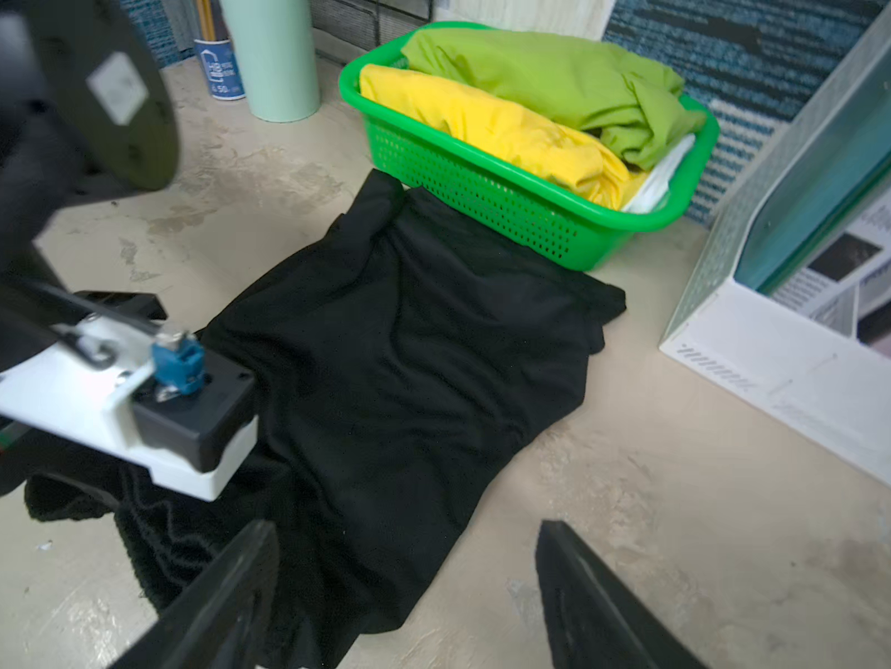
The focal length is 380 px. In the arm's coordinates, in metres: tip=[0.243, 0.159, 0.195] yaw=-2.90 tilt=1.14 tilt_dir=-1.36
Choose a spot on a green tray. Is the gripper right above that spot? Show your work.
Green tray: at (567, 228)
Where the gripper would land: (388, 611)
Gap right in the picture ≈ 0.156 m
Gap up in the picture ≈ 0.278 m
Picture right, in the arm's axes = (cos(yaw), sin(yaw)) = (cos(-2.90), sin(-2.90)) = (-0.971, -0.239)
Picture up, in the arm's axes = (-sin(yaw), cos(yaw)) = (0.239, -0.971)
Move = gap right × picture right + gap up × picture up = 0.156 × (-0.971, -0.239) + 0.278 × (0.239, -0.971) = (-0.085, -0.307) m
Goal = tip + move = (0.243, 0.159) + (-0.085, -0.307) = (0.158, -0.148) m
Distance to move = √((-0.085)² + (-0.307)²) = 0.319 m
Lined up (within 0.02 m)? 0.319 ≥ 0.02, so no
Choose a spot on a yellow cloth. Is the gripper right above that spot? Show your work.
Yellow cloth: at (560, 154)
Where the gripper would land: (388, 611)
Gap right in the picture ≈ 0.133 m
Gap up in the picture ≈ 0.301 m
Picture right, in the arm's axes = (cos(yaw), sin(yaw)) = (cos(-2.90), sin(-2.90)) = (-0.971, -0.239)
Picture up, in the arm's axes = (-sin(yaw), cos(yaw)) = (0.239, -0.971)
Move = gap right × picture right + gap up × picture up = 0.133 × (-0.971, -0.239) + 0.301 × (0.239, -0.971) = (-0.057, -0.324) m
Goal = tip + move = (0.243, 0.159) + (-0.057, -0.324) = (0.186, -0.165) m
Distance to move = √((-0.057)² + (-0.324)²) = 0.329 m
Lined up (within 0.02 m)? 0.329 ≥ 0.02, so no
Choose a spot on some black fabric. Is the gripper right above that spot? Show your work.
Black fabric: at (415, 338)
Where the gripper would land: (388, 611)
Gap right in the picture ≈ 0.015 m
Gap up in the picture ≈ 0.191 m
Picture right, in the arm's axes = (cos(yaw), sin(yaw)) = (cos(-2.90), sin(-2.90)) = (-0.971, -0.239)
Picture up, in the arm's axes = (-sin(yaw), cos(yaw)) = (0.239, -0.971)
Move = gap right × picture right + gap up × picture up = 0.015 × (-0.971, -0.239) + 0.191 × (0.239, -0.971) = (0.031, -0.189) m
Goal = tip + move = (0.243, 0.159) + (0.031, -0.189) = (0.274, -0.030) m
Distance to move = √(0.031² + (-0.189)²) = 0.192 m
Lined up (within 0.02 m)? 0.192 ≥ 0.02, so no
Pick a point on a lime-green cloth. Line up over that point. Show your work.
Lime-green cloth: at (582, 82)
Where the gripper would land: (388, 611)
Gap right in the picture ≈ 0.168 m
Gap up in the picture ≈ 0.391 m
Picture right, in the arm's axes = (cos(yaw), sin(yaw)) = (cos(-2.90), sin(-2.90)) = (-0.971, -0.239)
Picture up, in the arm's axes = (-sin(yaw), cos(yaw)) = (0.239, -0.971)
Move = gap right × picture right + gap up × picture up = 0.168 × (-0.971, -0.239) + 0.391 × (0.239, -0.971) = (-0.070, -0.420) m
Goal = tip + move = (0.243, 0.159) + (-0.070, -0.420) = (0.173, -0.261) m
Distance to move = √((-0.070)² + (-0.420)²) = 0.426 m
Lined up before moving (within 0.02 m)? 0.426 ≥ 0.02, so no
